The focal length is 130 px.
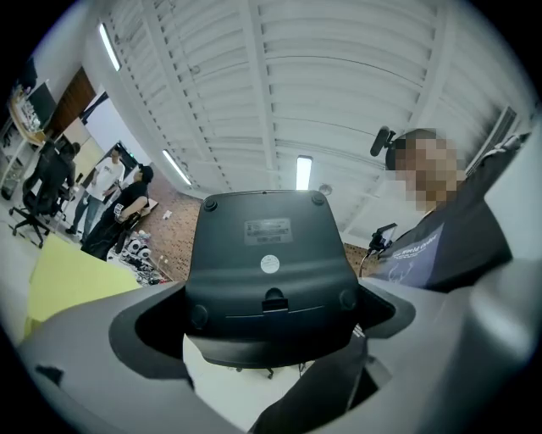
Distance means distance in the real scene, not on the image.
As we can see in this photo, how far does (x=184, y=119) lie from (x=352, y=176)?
2919 millimetres

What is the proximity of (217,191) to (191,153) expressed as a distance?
138.4 cm

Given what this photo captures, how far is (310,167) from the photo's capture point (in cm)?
142.8

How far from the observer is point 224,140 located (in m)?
1.997

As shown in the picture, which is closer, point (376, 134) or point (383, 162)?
point (376, 134)

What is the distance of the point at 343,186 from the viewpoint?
193.3 centimetres

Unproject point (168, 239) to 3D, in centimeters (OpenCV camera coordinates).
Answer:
(-296.6, 62.3, 304.8)

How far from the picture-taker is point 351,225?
2.373 m

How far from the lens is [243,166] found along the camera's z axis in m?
2.375

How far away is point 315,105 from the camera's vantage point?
113.0 centimetres

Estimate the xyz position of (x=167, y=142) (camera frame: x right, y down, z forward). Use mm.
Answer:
(-2719, -1934, 2462)

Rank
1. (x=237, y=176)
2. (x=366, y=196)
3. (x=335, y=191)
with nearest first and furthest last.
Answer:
(x=366, y=196) < (x=335, y=191) < (x=237, y=176)

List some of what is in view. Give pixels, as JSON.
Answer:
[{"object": "label", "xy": [269, 264]}]

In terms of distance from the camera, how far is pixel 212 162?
251.3 cm

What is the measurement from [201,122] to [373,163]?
9.214 ft

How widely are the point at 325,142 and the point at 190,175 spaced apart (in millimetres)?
3890

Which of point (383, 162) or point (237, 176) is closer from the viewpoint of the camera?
point (383, 162)

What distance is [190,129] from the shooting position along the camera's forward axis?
5.842 ft
